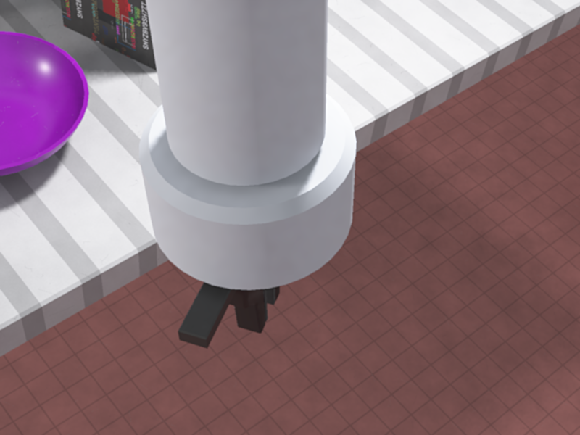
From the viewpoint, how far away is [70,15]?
0.700 m

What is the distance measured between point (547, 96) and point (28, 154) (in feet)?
4.950

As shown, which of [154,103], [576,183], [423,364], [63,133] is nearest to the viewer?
[63,133]

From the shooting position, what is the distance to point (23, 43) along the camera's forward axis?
654mm

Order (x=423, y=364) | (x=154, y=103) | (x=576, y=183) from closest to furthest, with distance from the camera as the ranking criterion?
1. (x=154, y=103)
2. (x=423, y=364)
3. (x=576, y=183)

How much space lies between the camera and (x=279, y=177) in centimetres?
28.1

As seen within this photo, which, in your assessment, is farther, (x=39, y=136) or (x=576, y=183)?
(x=576, y=183)

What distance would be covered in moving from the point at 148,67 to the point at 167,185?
42.7cm

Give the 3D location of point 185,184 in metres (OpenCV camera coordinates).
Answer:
(-0.032, -0.010, 0.285)

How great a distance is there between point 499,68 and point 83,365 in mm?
912

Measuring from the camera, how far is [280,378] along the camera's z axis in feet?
4.829

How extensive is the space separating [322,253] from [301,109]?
56 millimetres

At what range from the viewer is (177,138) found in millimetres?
278

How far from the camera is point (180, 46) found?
0.809 ft

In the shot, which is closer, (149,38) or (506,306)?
(149,38)

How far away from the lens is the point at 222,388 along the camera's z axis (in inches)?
57.11

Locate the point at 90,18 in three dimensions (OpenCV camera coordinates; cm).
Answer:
(-14.6, -14.6, 69.1)

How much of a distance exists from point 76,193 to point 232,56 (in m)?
0.390

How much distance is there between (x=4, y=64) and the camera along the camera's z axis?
658mm

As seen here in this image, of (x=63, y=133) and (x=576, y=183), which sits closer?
(x=63, y=133)

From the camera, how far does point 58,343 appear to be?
4.838ft

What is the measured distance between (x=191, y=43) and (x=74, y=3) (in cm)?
47.7

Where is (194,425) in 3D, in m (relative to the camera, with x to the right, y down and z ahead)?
(-0.143, 0.311, 1.408)
